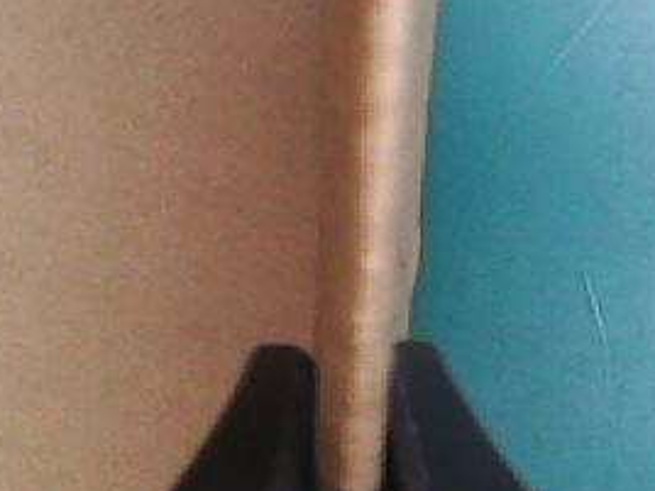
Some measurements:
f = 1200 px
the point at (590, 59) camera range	19 centimeters
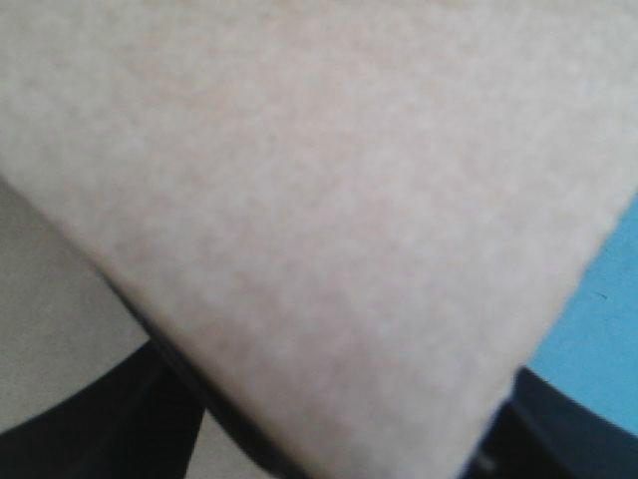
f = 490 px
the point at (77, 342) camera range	26 centimeters
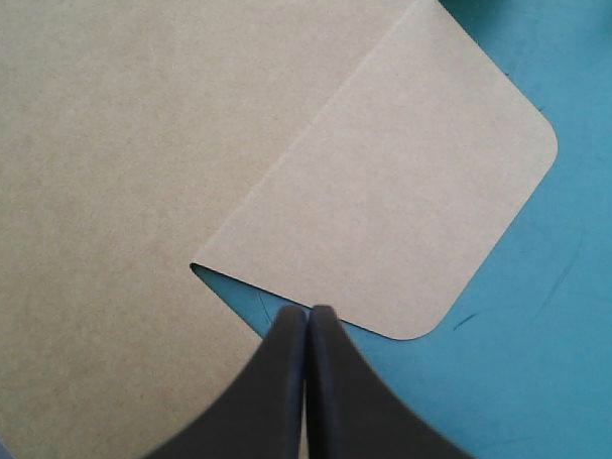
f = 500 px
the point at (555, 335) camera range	20 centimeters
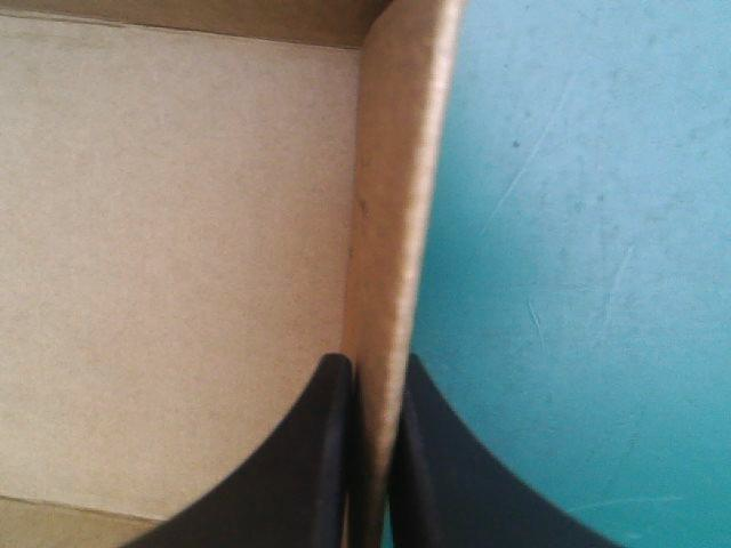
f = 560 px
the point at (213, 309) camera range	19 centimeters
